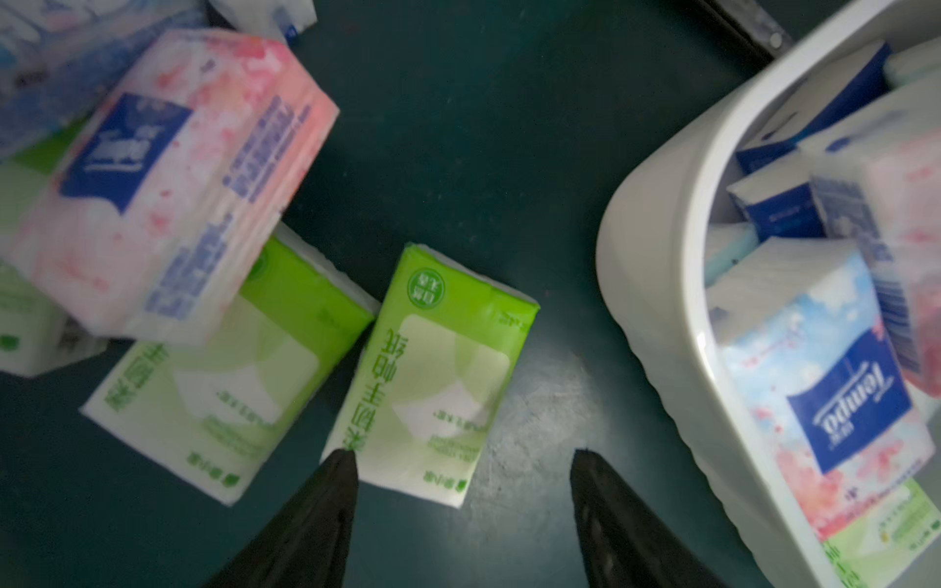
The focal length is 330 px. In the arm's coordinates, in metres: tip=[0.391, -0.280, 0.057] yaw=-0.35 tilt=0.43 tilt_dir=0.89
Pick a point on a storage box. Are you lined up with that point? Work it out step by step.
Storage box: at (657, 314)
Spot straight below the gripper: (459, 439)
Offset right in the picture ~ 0.049 m
Offset up in the picture ~ 0.043 m
Picture right, in the arm's axes = (cos(yaw), sin(yaw)) = (cos(-0.35), sin(-0.35)) = (0.939, -0.343)
Picture up, in the arm's axes = (-sin(yaw), cos(yaw)) = (0.343, 0.939)
Move = offset right * picture right + offset up * picture up = 0.049 * (0.939, -0.343) + 0.043 * (0.343, 0.939) = (0.061, 0.024) m
New position = tip + move = (0.391, -0.280) + (0.061, 0.024) = (0.452, -0.256) m
Length of the move = sqrt(0.061**2 + 0.024**2) = 0.066 m
Lined up (within 0.02 m)? 0.066 >= 0.02, so no
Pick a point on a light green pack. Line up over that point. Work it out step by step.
Light green pack: at (437, 376)
Spot straight below the gripper: (459, 439)
Offset right in the picture ~ -0.008 m
Offset up in the picture ~ 0.022 m
Picture right, in the arm's axes = (cos(yaw), sin(yaw)) = (cos(-0.35), sin(-0.35)) = (0.939, -0.343)
Picture up, in the arm's axes = (-sin(yaw), cos(yaw)) = (0.343, 0.939)
Move = offset right * picture right + offset up * picture up = -0.008 * (0.939, -0.343) + 0.022 * (0.343, 0.939) = (0.000, 0.023) m
New position = tip + move = (0.391, -0.280) + (0.000, 0.023) = (0.391, -0.257) m
Length of the move = sqrt(0.000**2 + 0.023**2) = 0.023 m
Lined up already (within 0.02 m)? 0.023 >= 0.02, so no
